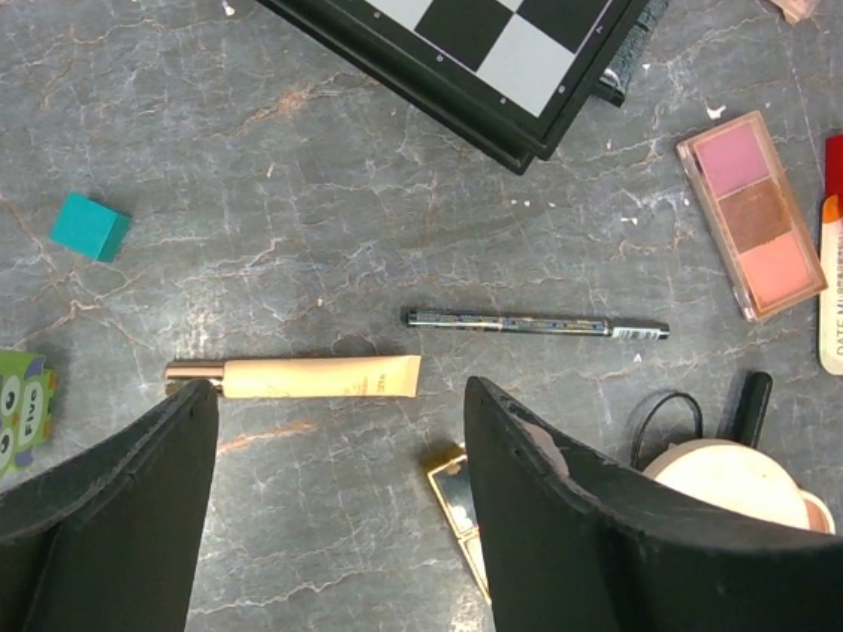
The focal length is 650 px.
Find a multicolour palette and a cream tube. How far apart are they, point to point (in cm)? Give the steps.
Multicolour palette: pixel (730, 159), depth ≈ 34.5 cm
Cream tube: pixel (351, 375), depth ≈ 32.0 cm
Difference across the image ≈ 23.3 cm
Depth difference = 34.5 − 32.0 = 2.5 cm
Distance = √(difference across the image² + depth difference²) = √(23.3² + 2.5²) = 23.4 cm
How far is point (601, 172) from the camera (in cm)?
34.7
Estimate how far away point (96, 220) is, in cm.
30.2
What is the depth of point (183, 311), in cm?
33.1
